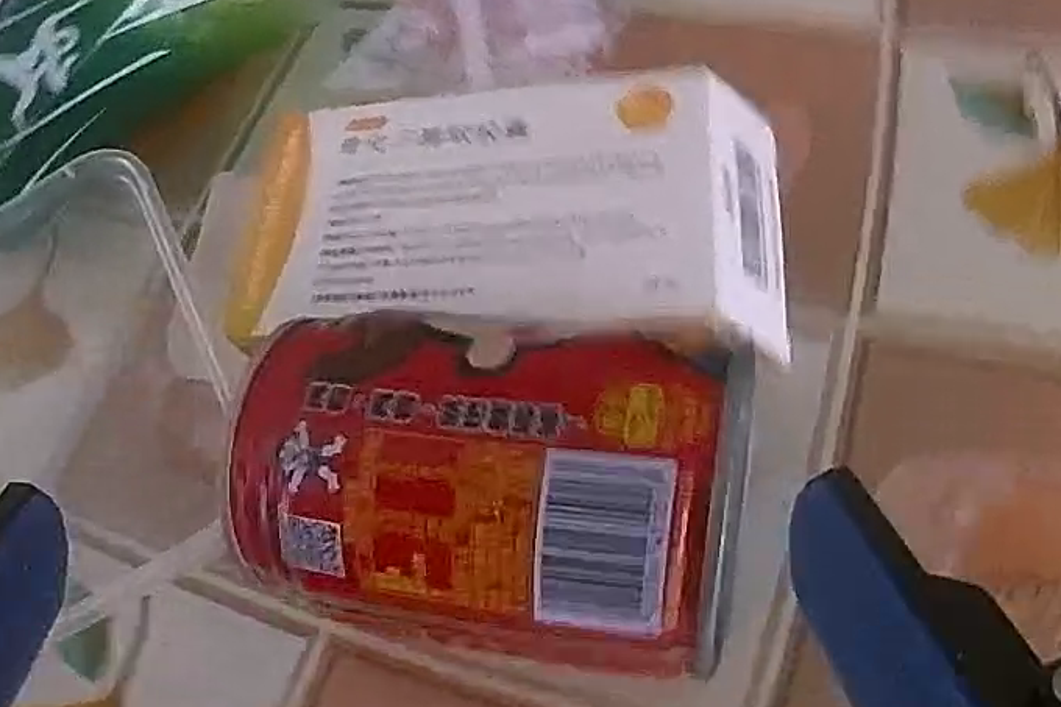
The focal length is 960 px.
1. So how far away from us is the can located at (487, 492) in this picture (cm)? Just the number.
14.8
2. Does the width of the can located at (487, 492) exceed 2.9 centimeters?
yes
